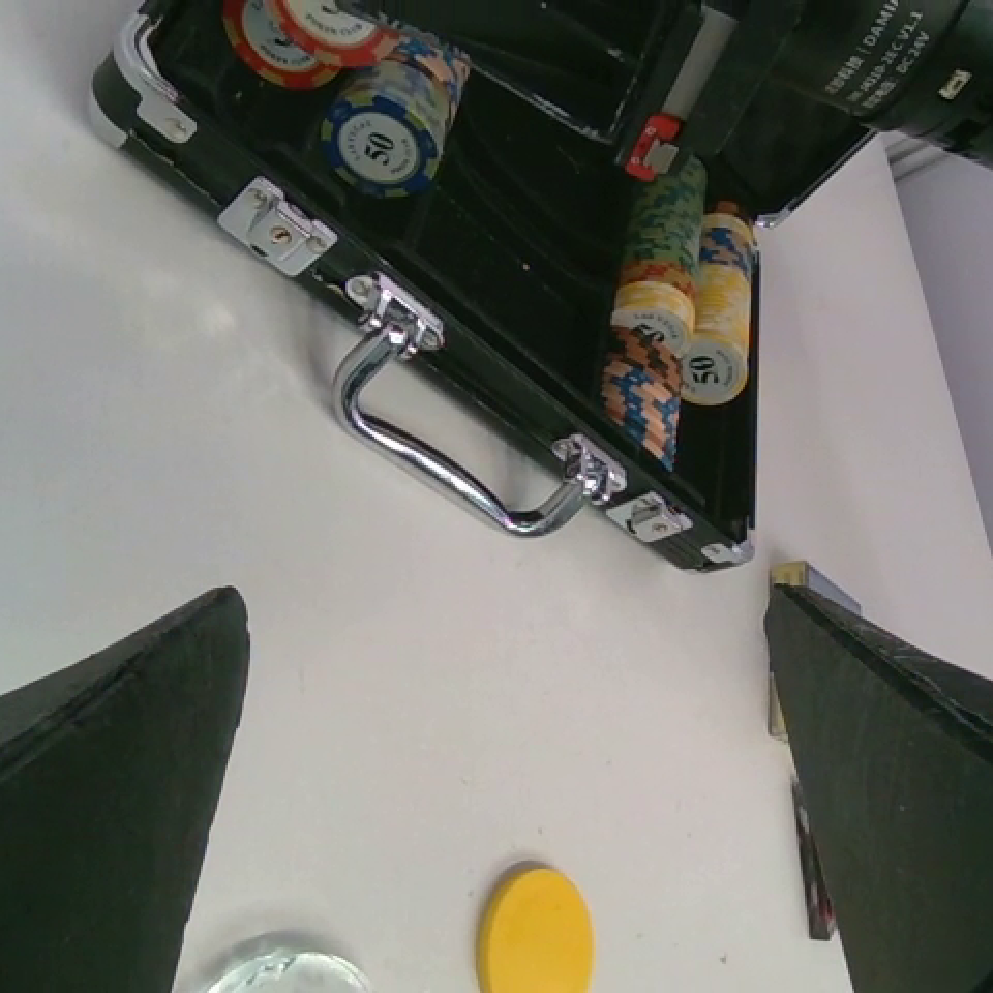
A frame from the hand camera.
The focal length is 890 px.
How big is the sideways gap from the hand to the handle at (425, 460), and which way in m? left 0.030 m
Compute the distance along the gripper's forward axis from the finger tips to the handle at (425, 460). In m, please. about 0.122 m
